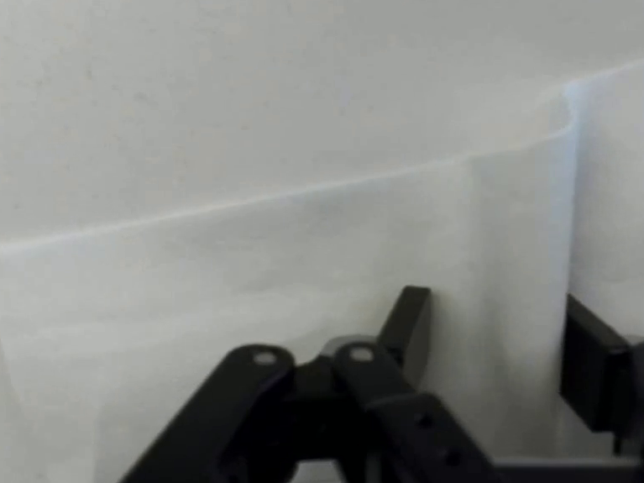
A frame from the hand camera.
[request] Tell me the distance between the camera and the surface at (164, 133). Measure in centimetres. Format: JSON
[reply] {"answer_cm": 16.3}
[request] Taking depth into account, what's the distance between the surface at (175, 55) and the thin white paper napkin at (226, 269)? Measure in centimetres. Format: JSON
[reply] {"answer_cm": 5.6}
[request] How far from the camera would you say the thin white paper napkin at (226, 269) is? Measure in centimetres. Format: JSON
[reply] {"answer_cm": 16.5}
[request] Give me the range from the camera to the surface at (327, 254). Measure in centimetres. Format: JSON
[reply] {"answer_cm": 16.3}
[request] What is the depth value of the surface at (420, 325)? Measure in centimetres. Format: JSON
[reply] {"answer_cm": 14.7}
